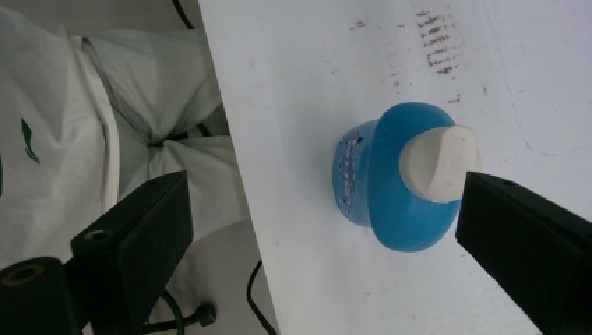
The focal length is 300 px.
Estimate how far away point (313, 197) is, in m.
0.32
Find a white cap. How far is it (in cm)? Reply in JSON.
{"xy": [440, 155], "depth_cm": 12.3}
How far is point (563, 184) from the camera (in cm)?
32.2
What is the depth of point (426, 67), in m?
0.32
